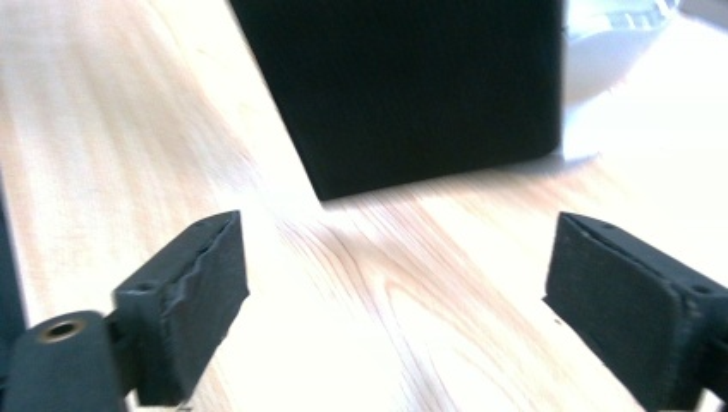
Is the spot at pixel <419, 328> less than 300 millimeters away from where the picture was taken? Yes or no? yes
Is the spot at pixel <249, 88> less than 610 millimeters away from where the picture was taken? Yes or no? yes
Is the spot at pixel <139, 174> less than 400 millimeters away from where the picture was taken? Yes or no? yes
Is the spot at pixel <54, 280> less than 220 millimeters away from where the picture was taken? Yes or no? yes
